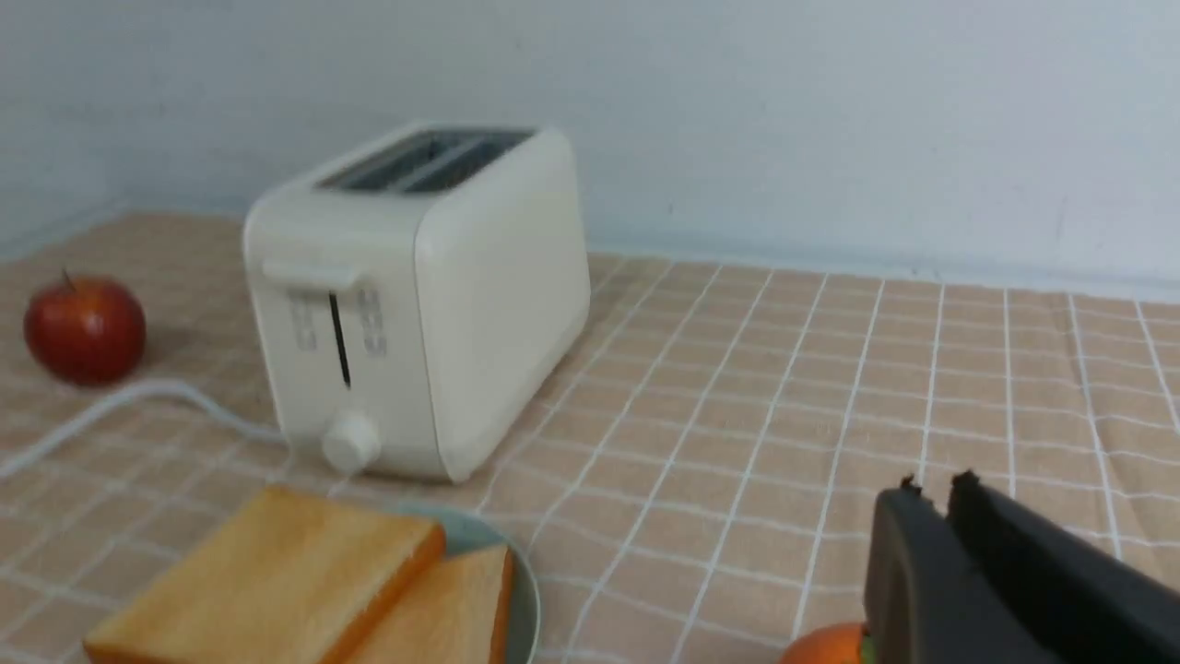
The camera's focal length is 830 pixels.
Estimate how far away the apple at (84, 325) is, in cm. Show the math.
Actual size ~ 8.4 cm
Edges: (79, 385), (89, 276)
Size in the image = sqrt((89 - 79)**2 + (385 - 276)**2) = 109 px
Distance = focal length * actual size / size in the image = 830 * 8.4 / 109 = 64.0 cm
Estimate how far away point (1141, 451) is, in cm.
49.3
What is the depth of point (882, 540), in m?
0.100
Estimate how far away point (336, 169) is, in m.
0.516
